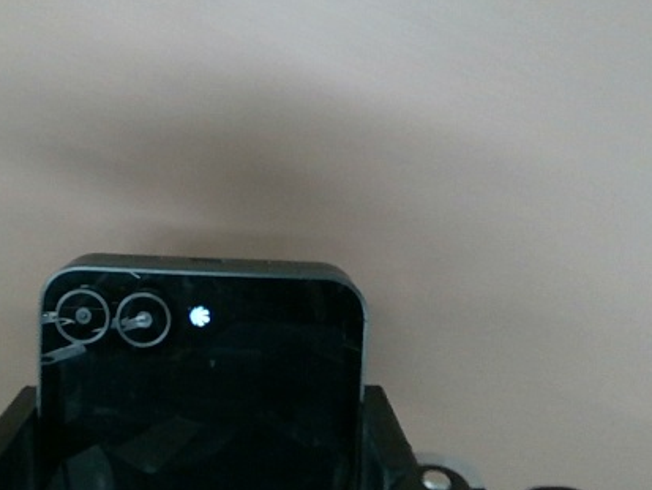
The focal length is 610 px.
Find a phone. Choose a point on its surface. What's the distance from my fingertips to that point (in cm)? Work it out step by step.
Where the fingertips would meet: at (201, 409), depth: about 16.4 cm
Phone: at (201, 376), depth: about 13.1 cm
Forward = object depth - fingertip depth = 13.1 - 16.4 = -3.3 cm
Right of the fingertips: about 0.2 cm
Down from the fingertips: about -2.0 cm
Total distance = sqrt(forward^2 + right^2 + down^2) = sqrt((-3.3)^2 + 0.2^2 + (-2.0)^2) = 3.9 cm
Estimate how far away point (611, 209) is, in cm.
20.6
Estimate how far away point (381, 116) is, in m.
0.204
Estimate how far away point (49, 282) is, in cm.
13.0
